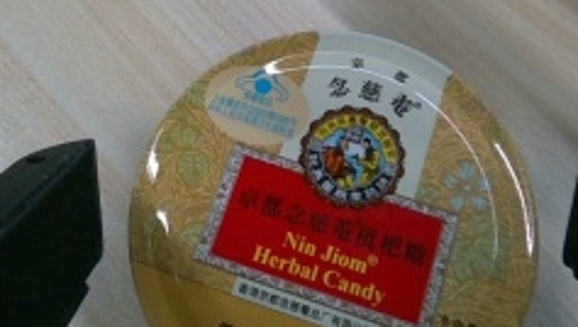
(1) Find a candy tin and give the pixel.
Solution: (332, 228)
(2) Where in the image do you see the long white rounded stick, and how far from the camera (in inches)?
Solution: There isn't a long white rounded stick in this view.
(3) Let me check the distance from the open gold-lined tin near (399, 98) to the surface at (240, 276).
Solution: This image doesn't seem to have an open gold-lined tin in it.
